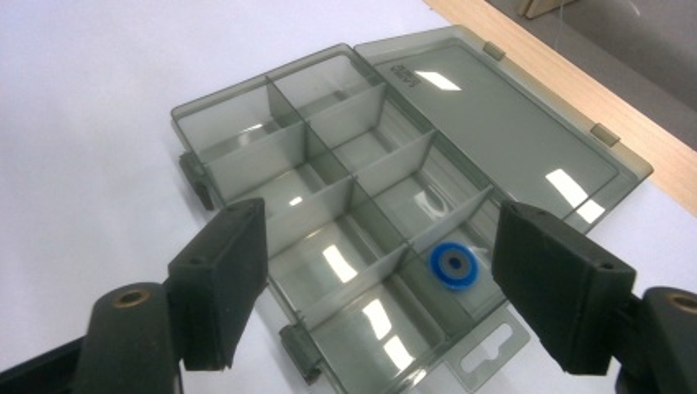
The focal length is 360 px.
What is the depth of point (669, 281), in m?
0.224
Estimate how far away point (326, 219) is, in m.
0.217
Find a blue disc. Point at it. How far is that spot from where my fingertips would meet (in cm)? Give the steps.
Where the fingertips would meet: at (376, 217), depth ≈ 11.2 cm
Blue disc: at (454, 266), depth ≈ 21.0 cm
Forward = object depth - fingertip depth = 21.0 - 11.2 = 9.8 cm
Right of the fingertips ≈ 5.4 cm
Down from the fingertips ≈ 3.5 cm
Distance = √(forward² + right² + down²) = √(9.8² + 5.4² + 3.5²) = 11.7 cm
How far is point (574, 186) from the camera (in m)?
0.250
